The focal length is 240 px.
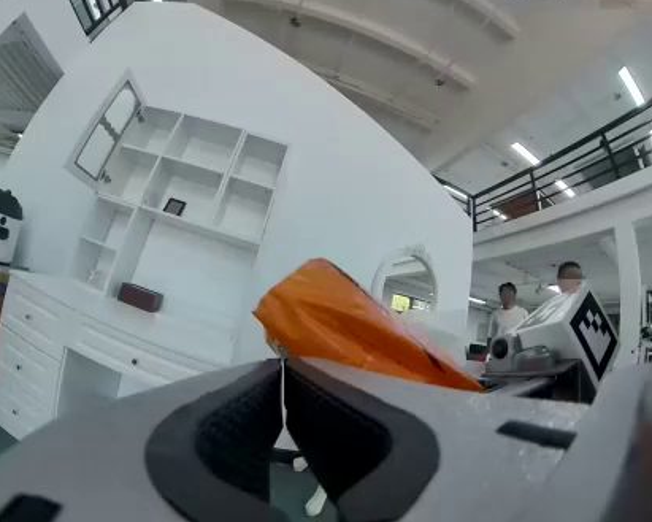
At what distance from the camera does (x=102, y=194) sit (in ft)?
2.96

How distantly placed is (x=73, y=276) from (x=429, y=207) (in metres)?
2.47

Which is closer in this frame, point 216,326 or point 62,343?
point 62,343

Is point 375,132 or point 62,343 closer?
point 62,343

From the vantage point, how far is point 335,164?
1637 mm

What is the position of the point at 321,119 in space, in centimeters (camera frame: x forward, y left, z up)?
(165.9, 0.5, 107.5)

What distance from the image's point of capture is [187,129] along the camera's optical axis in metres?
1.20

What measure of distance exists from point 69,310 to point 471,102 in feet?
18.18

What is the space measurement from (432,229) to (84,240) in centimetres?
234.2

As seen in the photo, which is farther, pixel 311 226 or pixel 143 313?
pixel 311 226

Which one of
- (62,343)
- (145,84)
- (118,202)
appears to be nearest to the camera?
(62,343)

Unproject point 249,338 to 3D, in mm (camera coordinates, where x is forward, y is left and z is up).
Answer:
(1178, 384, -413)

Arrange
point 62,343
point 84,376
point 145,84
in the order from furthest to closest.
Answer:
point 145,84 → point 84,376 → point 62,343

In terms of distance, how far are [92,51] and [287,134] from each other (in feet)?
6.90

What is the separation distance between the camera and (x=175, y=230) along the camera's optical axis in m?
1.24

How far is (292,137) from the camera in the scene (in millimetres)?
1554

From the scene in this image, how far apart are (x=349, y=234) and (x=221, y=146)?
103.5 centimetres

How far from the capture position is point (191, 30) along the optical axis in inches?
53.43

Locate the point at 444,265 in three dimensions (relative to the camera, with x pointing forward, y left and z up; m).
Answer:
(1.863, -0.941, -0.045)

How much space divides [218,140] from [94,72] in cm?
148.4

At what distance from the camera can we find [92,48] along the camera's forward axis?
103.5 cm

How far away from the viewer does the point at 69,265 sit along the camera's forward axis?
0.81 metres

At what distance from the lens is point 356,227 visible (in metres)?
1.62
